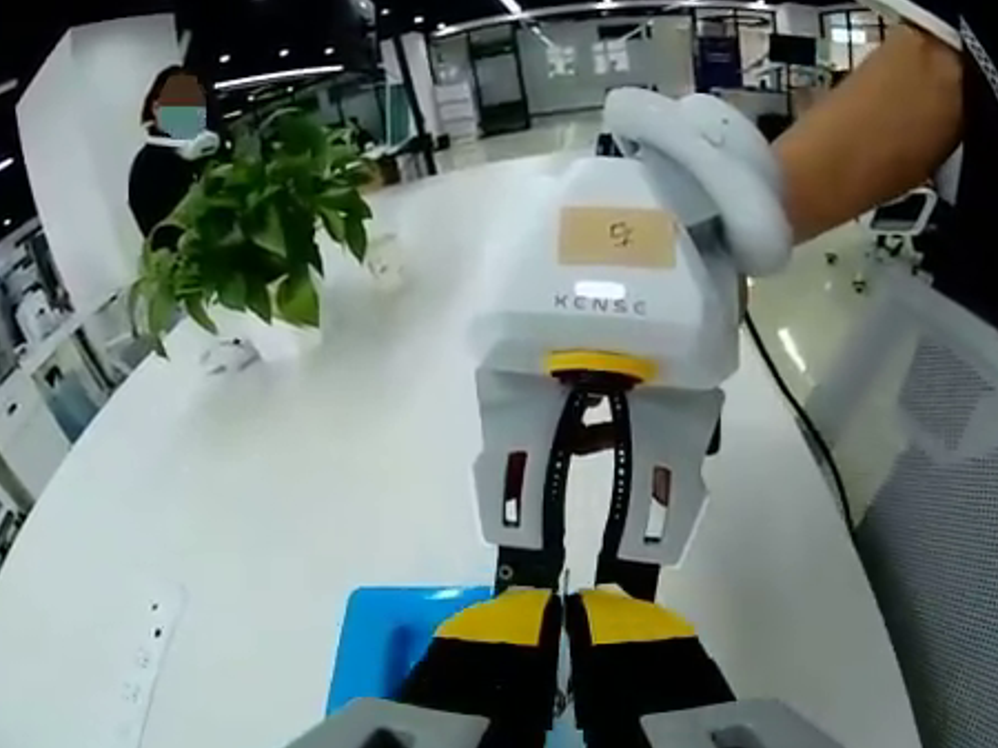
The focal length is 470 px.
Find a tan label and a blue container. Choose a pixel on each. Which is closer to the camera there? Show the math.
Tan label: pixel (599, 234), depth ≈ 9.7 cm
Blue container: pixel (391, 622), depth ≈ 26.7 cm
Depths: 9.7 < 26.7
Closer: tan label
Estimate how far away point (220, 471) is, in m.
0.435
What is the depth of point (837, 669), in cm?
21.1
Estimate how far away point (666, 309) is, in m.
0.093
